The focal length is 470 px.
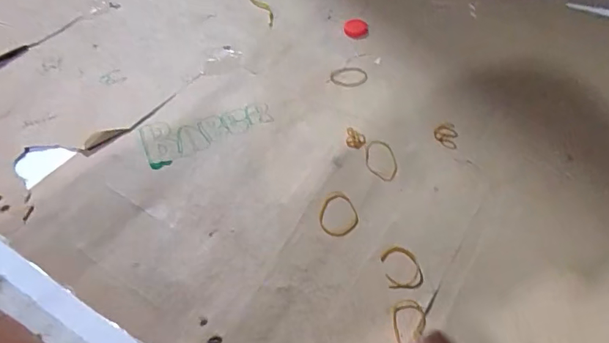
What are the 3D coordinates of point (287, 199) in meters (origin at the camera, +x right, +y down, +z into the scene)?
(-0.017, 0.028, 0.471)

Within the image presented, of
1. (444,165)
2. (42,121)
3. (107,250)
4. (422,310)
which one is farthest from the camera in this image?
(42,121)

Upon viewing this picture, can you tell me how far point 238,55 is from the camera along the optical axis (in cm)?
62.7

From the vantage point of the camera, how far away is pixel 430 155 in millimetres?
509

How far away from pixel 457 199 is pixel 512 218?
0.174ft

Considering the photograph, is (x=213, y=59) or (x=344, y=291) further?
(x=213, y=59)

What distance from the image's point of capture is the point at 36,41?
67.0 cm

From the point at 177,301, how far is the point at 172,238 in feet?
0.212

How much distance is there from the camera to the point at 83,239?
0.458 meters

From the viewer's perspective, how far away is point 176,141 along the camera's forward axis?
532 mm

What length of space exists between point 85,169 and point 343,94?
30.8cm

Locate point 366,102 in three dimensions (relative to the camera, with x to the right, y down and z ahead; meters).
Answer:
(0.074, -0.082, 0.564)

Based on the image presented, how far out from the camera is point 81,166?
52.0 cm

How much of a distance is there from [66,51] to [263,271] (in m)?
0.446

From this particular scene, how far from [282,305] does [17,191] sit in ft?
1.019

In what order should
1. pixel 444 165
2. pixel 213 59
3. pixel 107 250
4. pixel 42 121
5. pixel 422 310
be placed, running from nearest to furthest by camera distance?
pixel 422 310 → pixel 107 250 → pixel 444 165 → pixel 42 121 → pixel 213 59

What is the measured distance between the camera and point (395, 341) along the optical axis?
38.0cm

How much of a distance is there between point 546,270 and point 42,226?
18.78 inches

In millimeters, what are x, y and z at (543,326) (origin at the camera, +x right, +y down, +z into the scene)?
(196, 127, 388)

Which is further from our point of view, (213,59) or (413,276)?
(213,59)

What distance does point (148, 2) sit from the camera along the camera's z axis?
0.741 m

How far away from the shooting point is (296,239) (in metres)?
0.443

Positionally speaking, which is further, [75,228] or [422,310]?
[75,228]
